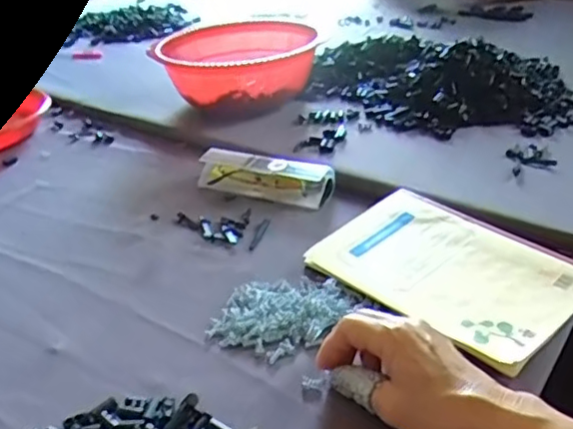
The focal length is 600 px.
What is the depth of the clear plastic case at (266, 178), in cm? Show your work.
Edge pixels: (201, 169), (333, 189)
Actual size ≈ 14.7 cm
Apparent size = √((333 - 201)² + (189 - 169)²) = 134 px
Depth = focal length · actual size / apparent size = 600 · 14.7 / 134 = 65.8 cm
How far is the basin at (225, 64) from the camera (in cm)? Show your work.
Edge pixels: (151, 56), (320, 35)
Actual size ≈ 24.2 cm
Apparent size = √((320 - 151)² + (56 - 35)²) = 170 px
Depth = focal length · actual size / apparent size = 600 · 24.2 / 170 = 85.4 cm
